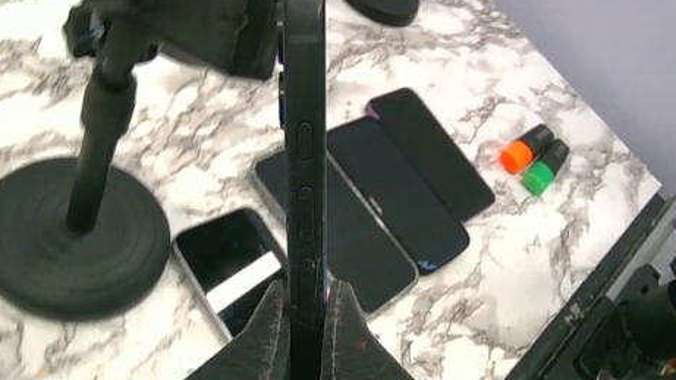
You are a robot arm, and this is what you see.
1. Figure out the length of the dark phone at <430, 234>.
Options: 254 millimetres | 150 millimetres
150 millimetres
